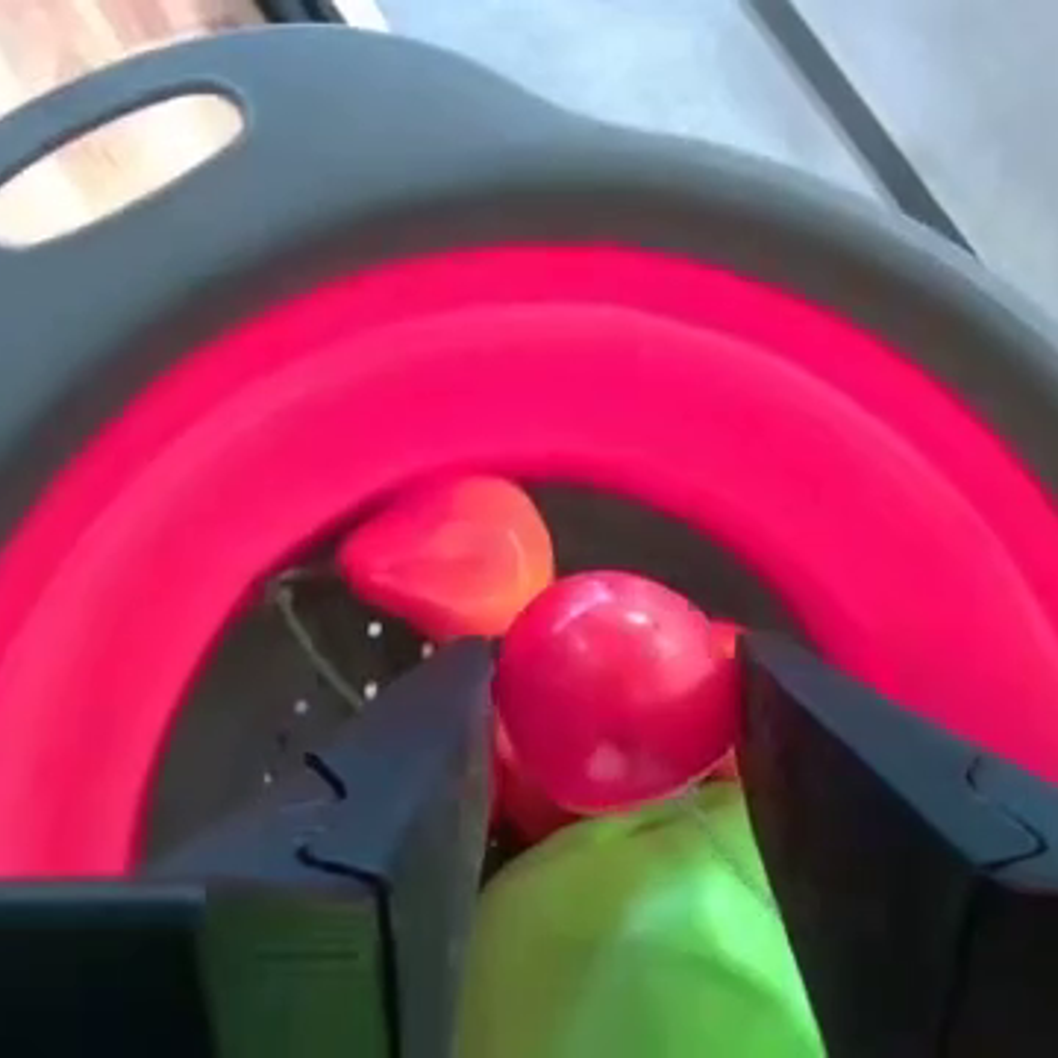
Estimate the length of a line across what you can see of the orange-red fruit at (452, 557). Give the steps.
Physical size: about 3.1 cm
Edges: (394, 616), (523, 487)
Size in the image = sqrt((523 - 394)^2 + (616 - 487)^2) = 182 px
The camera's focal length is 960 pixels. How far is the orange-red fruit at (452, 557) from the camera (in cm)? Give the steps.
Depth = focal length * physical size / size in the image = 960 * 3.1 / 182 = 16.4 cm
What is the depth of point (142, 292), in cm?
11.2
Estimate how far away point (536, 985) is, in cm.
12.2
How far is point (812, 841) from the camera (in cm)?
8.2
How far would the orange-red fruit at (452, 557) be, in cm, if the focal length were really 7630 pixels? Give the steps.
Depth = focal length * physical size / size in the image = 7630 * 3.1 / 182 = 130.0 cm
